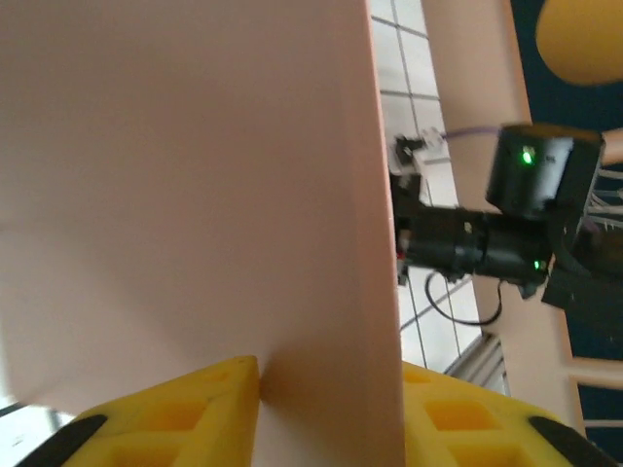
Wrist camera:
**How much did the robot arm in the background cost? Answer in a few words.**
Can't tell from the photo.

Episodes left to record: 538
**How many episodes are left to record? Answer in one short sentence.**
There are 538 episodes left to record.

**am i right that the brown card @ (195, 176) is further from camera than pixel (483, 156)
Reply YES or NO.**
NO

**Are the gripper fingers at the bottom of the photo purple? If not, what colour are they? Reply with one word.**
Yellow

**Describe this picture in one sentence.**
A flat, pinkish-brown panel fills much of the view between two gripper fingers, with a black robot arm and a white surface with dark grid lines behind it.

